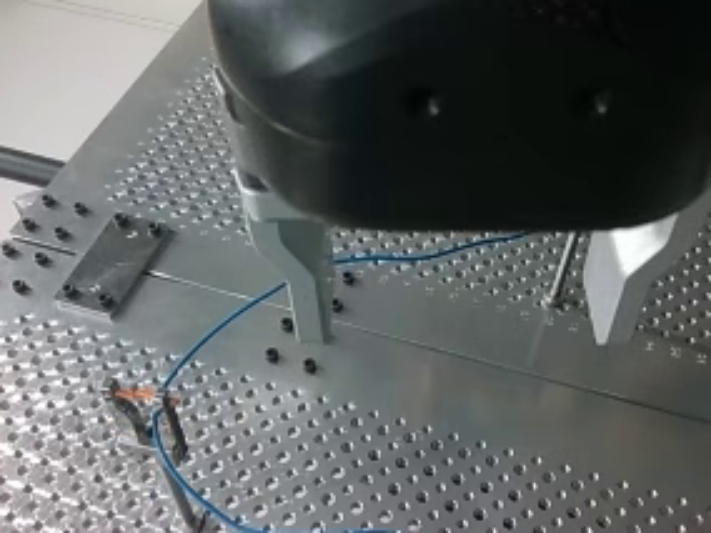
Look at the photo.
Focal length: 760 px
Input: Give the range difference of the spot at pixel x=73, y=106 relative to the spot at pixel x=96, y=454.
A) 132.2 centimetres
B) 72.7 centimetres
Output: A
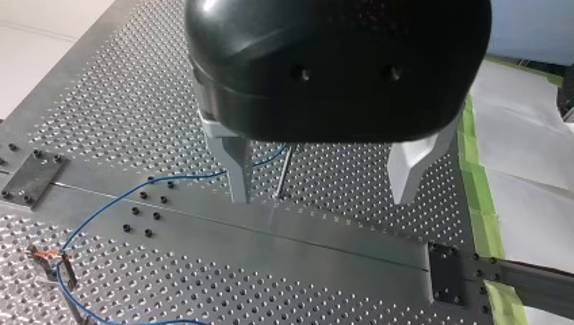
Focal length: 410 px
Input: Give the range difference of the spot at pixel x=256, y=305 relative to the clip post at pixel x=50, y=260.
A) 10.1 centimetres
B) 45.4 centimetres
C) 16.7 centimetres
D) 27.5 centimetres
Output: C
